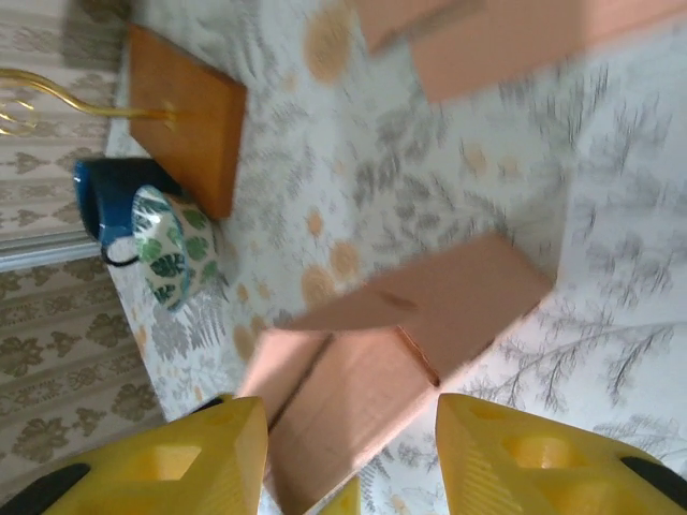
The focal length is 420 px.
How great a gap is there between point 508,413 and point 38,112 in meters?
0.665

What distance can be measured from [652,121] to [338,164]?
17.4 centimetres

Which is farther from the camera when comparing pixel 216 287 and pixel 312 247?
pixel 216 287

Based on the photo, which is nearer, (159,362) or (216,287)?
(216,287)

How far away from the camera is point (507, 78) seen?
19.2cm

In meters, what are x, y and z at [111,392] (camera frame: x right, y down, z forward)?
(-0.410, 0.235, 0.721)

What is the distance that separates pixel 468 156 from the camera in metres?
0.214

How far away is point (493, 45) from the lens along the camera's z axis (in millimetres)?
186

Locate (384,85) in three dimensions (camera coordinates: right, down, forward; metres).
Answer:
(0.022, -0.099, 0.242)

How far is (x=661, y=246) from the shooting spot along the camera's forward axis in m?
0.163

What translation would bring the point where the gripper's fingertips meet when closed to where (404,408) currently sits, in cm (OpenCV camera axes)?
(1.8, 1.5, 4.6)

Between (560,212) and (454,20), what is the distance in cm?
10.1

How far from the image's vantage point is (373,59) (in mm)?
244

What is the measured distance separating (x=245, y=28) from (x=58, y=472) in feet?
1.108

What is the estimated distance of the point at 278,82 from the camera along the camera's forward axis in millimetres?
308

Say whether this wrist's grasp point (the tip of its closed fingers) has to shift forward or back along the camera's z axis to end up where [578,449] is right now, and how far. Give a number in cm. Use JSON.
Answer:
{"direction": "back", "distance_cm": 2.8}

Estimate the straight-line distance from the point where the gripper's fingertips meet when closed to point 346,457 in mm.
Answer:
82

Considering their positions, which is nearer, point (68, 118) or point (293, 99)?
point (293, 99)

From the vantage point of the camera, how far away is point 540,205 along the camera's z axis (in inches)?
7.61

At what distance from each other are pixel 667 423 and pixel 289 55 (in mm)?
301

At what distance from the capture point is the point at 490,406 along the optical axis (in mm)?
83

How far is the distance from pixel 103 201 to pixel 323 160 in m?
0.246

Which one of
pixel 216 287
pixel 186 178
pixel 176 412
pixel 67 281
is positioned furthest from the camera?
pixel 67 281

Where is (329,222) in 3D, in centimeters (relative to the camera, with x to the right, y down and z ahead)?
(-1.3, -2.5, 30.0)

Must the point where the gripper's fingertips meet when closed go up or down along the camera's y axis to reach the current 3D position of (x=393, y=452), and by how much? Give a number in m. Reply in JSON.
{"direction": "down", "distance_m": 0.104}

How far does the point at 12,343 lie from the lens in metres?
0.680

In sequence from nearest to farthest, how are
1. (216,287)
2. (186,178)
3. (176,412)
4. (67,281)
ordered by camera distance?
(186,178)
(216,287)
(176,412)
(67,281)
